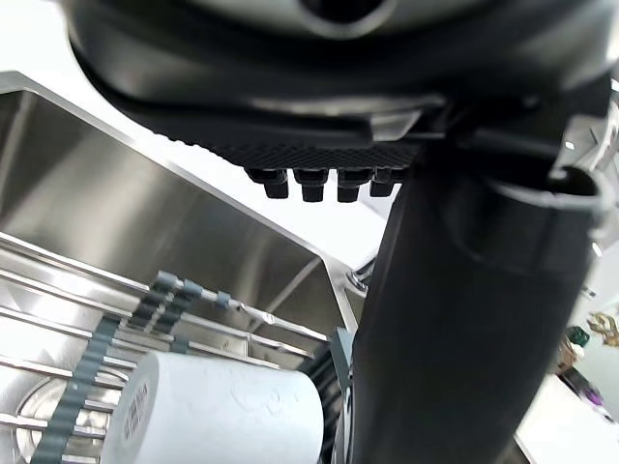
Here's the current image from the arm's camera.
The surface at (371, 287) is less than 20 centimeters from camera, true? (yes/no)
Yes.
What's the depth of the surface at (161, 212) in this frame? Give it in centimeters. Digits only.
35.4
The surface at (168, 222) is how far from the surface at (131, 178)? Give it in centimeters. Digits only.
6.4
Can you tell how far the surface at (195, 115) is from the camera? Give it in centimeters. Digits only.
5.0
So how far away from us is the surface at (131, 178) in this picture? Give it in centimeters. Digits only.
33.1
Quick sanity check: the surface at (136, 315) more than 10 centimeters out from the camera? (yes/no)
Yes.
